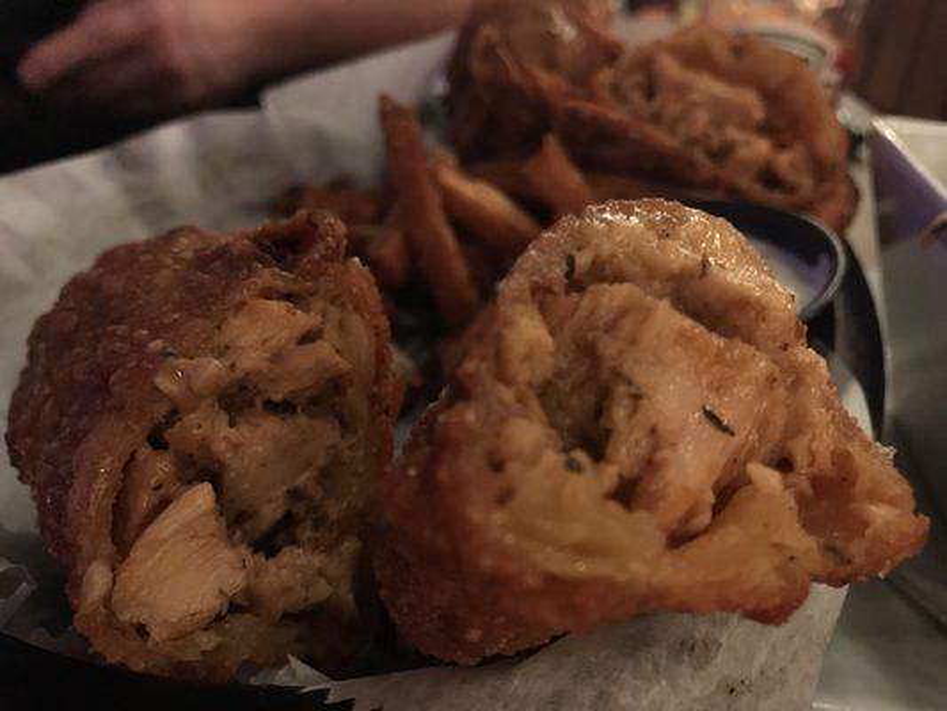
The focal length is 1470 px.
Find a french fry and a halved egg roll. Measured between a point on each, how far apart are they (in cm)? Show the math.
French fry: pixel (425, 215), depth ≈ 31.2 cm
Halved egg roll: pixel (631, 447), depth ≈ 17.9 cm
Difference in the image plane ≈ 5.0 cm
Depth difference = 31.2 − 17.9 = 13.3 cm
Total distance = √(difference in the image plane² + depth difference²) = √(5.0² + 13.3²) = 14.2 cm
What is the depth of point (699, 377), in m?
0.18
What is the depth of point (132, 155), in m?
0.35
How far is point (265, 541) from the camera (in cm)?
22.3
